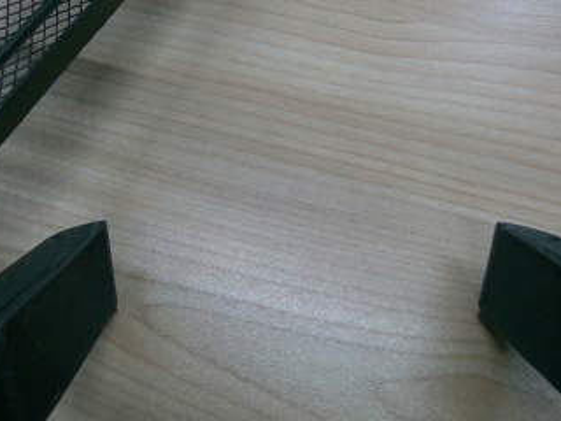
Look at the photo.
Input: How far is pixel <526, 383> from me, looking through this camera (centimetres)?
Output: That's 9.9 cm.
Input: please estimate depth for pixel <362, 264>
Use centimetres.
Output: That's 11.3 cm.
Input: Can you tell how far pixel <430, 34> is from the camera (centimetres)?
Output: Roughly 15.6 cm from the viewpoint.
Input: Out of pixel <330, 362> and pixel <88, 85>, which one is the farther away?
Output: Pixel <88, 85>, it's more distant.
